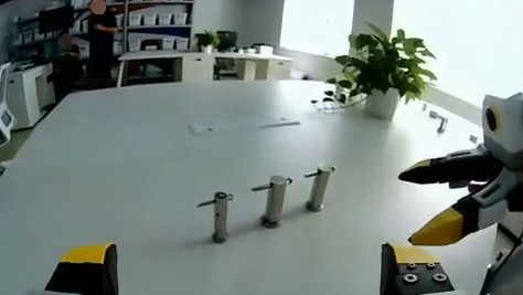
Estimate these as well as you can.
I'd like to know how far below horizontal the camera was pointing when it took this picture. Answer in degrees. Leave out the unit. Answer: 26
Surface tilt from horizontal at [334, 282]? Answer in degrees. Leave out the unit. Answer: 0
